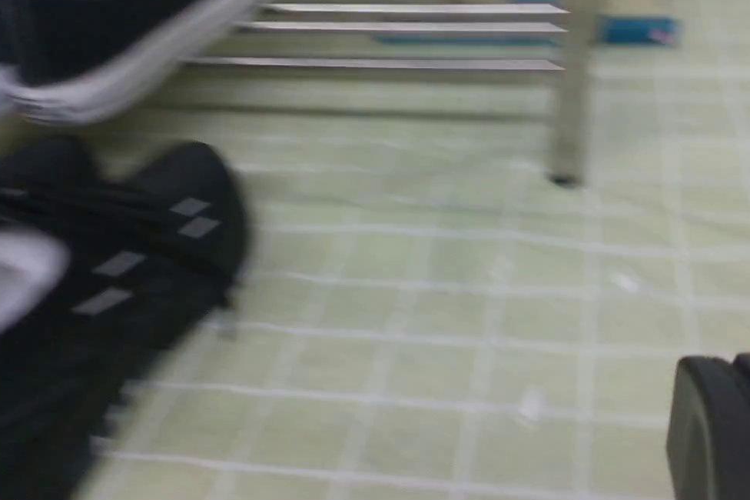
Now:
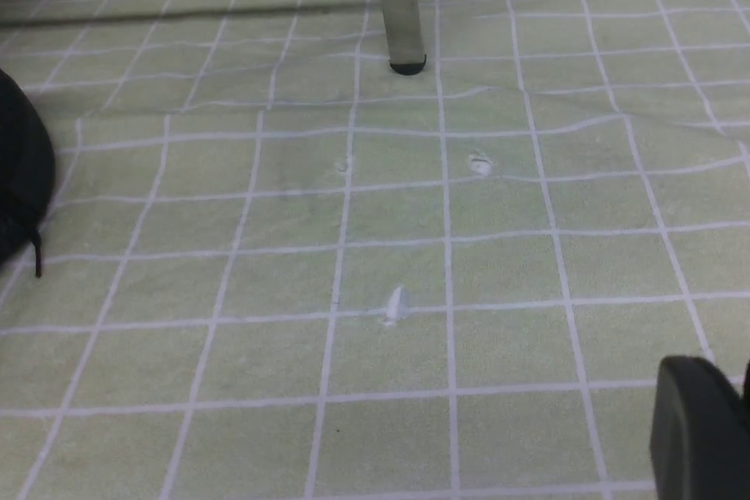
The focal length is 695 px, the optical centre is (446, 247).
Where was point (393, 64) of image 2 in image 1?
[553, 176]
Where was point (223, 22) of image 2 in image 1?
[407, 124]
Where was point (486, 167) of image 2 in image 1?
[629, 283]
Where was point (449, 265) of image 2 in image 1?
[586, 376]
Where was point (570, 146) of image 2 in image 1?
[715, 273]
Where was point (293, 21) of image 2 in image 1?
[469, 128]
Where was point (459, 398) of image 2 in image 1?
out of view
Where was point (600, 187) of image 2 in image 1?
[741, 318]
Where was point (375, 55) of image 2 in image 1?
[537, 166]
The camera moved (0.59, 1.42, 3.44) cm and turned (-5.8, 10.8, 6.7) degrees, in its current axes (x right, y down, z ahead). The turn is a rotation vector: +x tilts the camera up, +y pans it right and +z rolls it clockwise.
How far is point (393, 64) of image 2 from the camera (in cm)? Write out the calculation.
Same point in image 1: (553, 176)
Lens distortion: small
Without the rotation = (553, 176) rotated by (5.8, -10.8, -6.7) degrees = (409, 100)
Parallax in y = 100 - 64 = 36 px
Pixels from centre = 100 - 247 = -147 px
Depth = (focal length × move down - pixels from centre × move ahead) / parallax = (695 × 1.42 - (-147) × 3.44) / 36 = (986.9 - (-505.68)) / 36 = 1492.58 / 36 = 41.5 cm
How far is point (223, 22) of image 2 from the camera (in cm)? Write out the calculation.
Same point in image 1: (407, 124)
Lens distortion: small
Without the rotation = (407, 124) rotated by (5.8, -10.8, -6.7) degrees = (251, 58)
Parallax in y = 58 - 22 = 36 px
Pixels from centre = 58 - 247 = -189 px
Depth = (focal length × move down - pixels from centre × move ahead) / parallax = (695 × 1.42 - (-189) × 3.44) / 36 = (986.9 - (-650.16)) / 36 = 1637.06 / 36 = 45.5 cm
